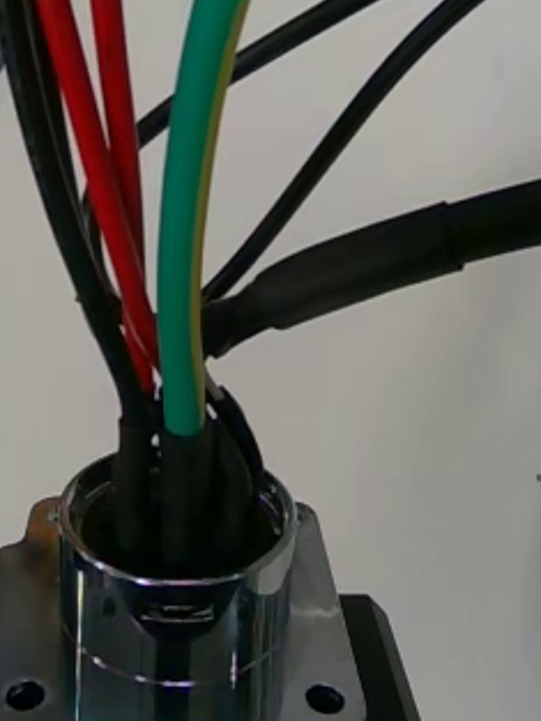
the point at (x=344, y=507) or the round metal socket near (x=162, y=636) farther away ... The point at (x=344, y=507).
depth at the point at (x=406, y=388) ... 33.5 centimeters.
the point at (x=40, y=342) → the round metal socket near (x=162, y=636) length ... 26.3 centimeters.
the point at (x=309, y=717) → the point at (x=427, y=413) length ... 24.5 centimeters.
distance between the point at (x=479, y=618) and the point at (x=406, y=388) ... 7.8 centimeters.
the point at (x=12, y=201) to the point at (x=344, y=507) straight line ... 17.7 centimeters.
